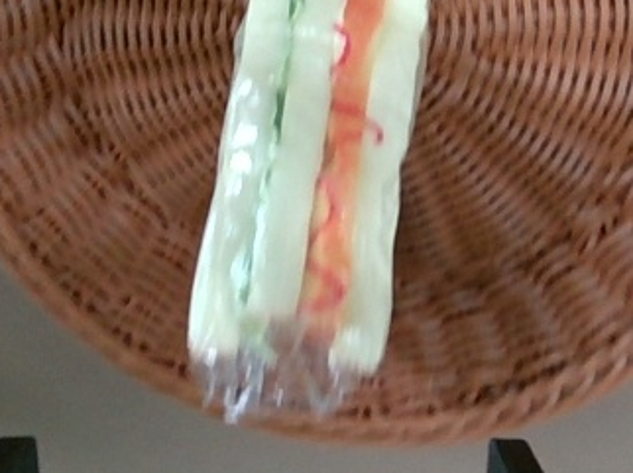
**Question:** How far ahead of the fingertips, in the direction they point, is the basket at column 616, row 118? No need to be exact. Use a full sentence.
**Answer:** Along where the gripper points, the separation between its tips and the basket at column 616, row 118 is 0.12m.

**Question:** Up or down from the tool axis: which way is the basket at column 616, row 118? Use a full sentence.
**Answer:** In the gripper's frame, pointing straight at the basket at column 616, row 118 requires the gripper to move up.

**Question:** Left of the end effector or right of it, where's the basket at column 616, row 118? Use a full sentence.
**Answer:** To line up with the basket at column 616, row 118, the gripper must shift right.

